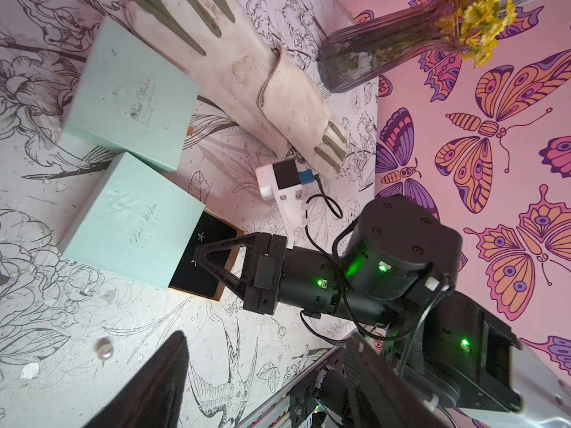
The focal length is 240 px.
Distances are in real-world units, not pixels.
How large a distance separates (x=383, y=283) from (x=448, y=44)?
36.2 cm

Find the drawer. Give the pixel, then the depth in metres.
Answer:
(221,225), 0.295 metres

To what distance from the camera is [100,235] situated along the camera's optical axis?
188mm

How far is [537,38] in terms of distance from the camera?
51.9cm

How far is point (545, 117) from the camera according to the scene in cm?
51.7

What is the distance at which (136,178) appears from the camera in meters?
0.206

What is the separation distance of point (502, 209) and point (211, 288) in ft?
2.074

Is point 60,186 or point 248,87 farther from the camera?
point 248,87

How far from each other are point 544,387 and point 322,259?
0.644 ft

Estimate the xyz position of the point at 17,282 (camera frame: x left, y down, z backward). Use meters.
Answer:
(0.215, 0.052, -0.176)

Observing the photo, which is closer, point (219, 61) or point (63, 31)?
point (63, 31)

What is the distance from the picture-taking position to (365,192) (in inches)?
25.89

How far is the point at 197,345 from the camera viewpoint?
30.2 centimetres

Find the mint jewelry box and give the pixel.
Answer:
(133, 229)

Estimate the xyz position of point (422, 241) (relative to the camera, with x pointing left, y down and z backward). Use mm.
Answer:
(-103, 20, -192)

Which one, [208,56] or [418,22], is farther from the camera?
[418,22]

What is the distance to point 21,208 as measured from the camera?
0.576 ft

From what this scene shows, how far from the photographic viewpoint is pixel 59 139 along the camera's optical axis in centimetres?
19.0

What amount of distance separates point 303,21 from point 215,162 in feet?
1.015
